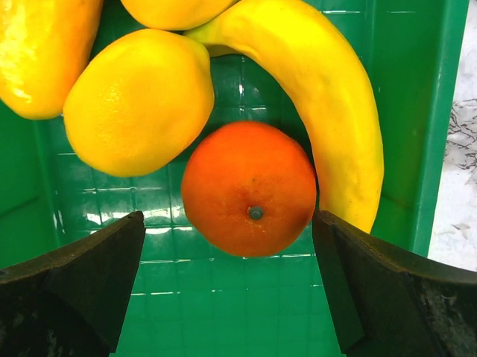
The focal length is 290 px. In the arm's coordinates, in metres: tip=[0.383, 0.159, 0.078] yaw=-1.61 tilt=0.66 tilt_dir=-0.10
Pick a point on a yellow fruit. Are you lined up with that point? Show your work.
Yellow fruit: at (139, 103)
Going straight down, the gripper lands at: (229, 218)
Offset right in the image ≈ -0.039 m
Offset up in the image ≈ 0.058 m
Image right, in the arm's axes = (cos(yaw), sin(yaw)) = (cos(-1.61), sin(-1.61)) = (-0.039, -0.999)
Image up, in the arm's axes = (-sin(yaw), cos(yaw)) = (0.999, -0.039)
Move = offset right × image right + offset up × image up = -0.039 × (-0.039, -0.999) + 0.058 × (0.999, -0.039) = (0.059, 0.037) m
New position = tip + move = (0.383, 0.159) + (0.059, 0.037) = (0.442, 0.196) m
Length of the move = √(0.059² + 0.037²) = 0.070 m
Lined up (within 0.02 m)? 0.070 ≥ 0.02, so no
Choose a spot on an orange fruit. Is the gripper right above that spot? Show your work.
Orange fruit: at (249, 184)
Going straight down, the gripper lands at: (229, 218)
Offset right in the image ≈ 0.009 m
Offset up in the image ≈ 0.020 m
Image right, in the arm's axes = (cos(yaw), sin(yaw)) = (cos(-1.61), sin(-1.61)) = (-0.039, -0.999)
Image up, in the arm's axes = (-sin(yaw), cos(yaw)) = (0.999, -0.039)
Move = offset right × image right + offset up × image up = 0.009 × (-0.039, -0.999) + 0.020 × (0.999, -0.039) = (0.020, -0.010) m
New position = tip + move = (0.383, 0.159) + (0.020, -0.010) = (0.403, 0.149) m
Length of the move = √(0.020² + (-0.010)²) = 0.022 m
Lined up (within 0.02 m)? 0.022 ≥ 0.02, so no
